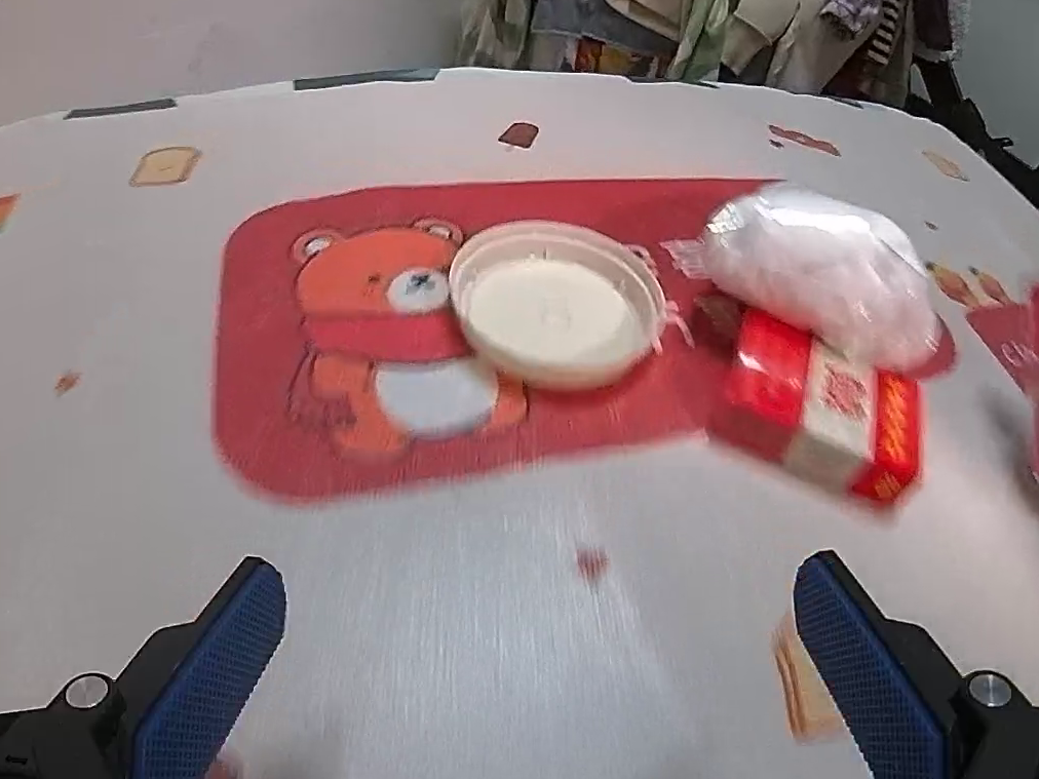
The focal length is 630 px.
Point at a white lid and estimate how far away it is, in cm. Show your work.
Position in the image: (565, 309)
Opposite edges: (454, 305), (664, 305)
Span in pixels = 664 − 454 = 210 px
Physical span ≈ 9.1 cm
Distance from the camera = focal length × physical span / span in pixels = 630 × 9.1 / 210 = 27.3 cm
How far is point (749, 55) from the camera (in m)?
0.685
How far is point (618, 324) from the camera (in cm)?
26.3
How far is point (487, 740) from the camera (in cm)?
15.7
